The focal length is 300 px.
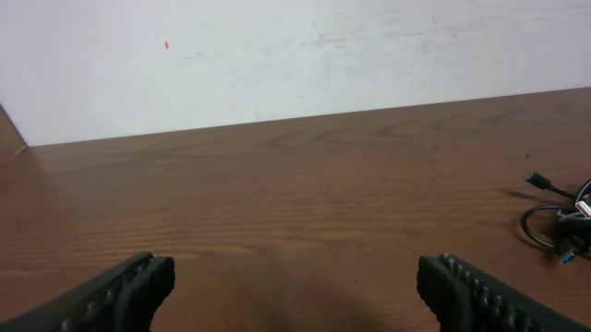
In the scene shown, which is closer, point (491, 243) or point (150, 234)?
point (491, 243)

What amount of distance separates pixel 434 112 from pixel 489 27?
0.178 meters

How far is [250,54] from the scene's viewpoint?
1.798 ft

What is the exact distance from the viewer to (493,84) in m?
0.599

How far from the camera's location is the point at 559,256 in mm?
258

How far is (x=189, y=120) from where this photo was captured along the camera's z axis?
2.005 ft

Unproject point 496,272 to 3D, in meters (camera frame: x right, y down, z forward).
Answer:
(0.181, 0.097, 0.271)

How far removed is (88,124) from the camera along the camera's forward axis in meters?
0.608

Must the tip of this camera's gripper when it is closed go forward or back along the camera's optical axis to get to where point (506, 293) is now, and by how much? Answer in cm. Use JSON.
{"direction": "back", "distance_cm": 2.6}

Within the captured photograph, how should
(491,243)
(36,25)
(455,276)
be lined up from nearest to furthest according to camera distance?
(455,276)
(491,243)
(36,25)

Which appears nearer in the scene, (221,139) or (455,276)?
(455,276)

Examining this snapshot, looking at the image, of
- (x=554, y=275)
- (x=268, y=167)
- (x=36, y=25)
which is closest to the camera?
(x=554, y=275)

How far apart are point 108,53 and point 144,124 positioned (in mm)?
143

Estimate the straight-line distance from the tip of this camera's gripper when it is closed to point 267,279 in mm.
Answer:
211

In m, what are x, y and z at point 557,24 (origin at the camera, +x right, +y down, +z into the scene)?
(0.478, -0.261, 0.547)

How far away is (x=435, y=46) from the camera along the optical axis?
55.6cm

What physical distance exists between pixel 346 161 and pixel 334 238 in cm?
15.7

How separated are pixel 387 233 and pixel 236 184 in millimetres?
220

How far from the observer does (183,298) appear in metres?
0.281

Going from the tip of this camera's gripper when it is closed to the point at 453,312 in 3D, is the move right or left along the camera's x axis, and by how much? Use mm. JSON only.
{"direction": "right", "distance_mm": 46}

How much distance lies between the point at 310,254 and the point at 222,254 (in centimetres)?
9.6

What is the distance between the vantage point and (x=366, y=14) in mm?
522

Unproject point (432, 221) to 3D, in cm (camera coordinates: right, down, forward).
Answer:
(15.0, 6.2, 33.2)

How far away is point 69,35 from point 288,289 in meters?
0.572

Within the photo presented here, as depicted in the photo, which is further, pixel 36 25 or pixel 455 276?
pixel 36 25

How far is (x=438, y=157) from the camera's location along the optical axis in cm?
44.1

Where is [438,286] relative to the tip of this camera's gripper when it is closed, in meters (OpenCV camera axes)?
(0.046, 0.005, 0.001)
